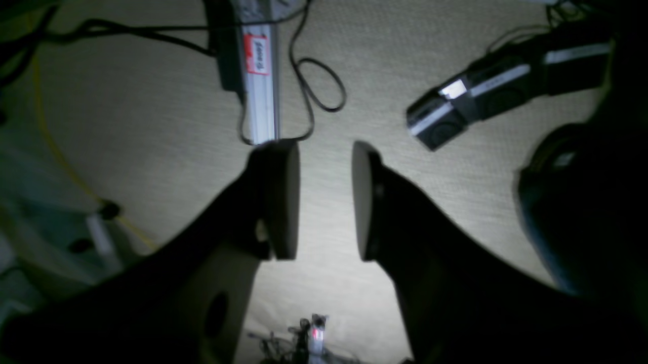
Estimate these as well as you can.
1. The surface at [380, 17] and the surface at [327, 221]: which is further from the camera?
The surface at [327, 221].
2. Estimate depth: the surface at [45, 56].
30.7 in.
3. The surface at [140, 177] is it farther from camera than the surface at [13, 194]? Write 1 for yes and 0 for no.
0
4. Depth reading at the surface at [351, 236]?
38.7 in.
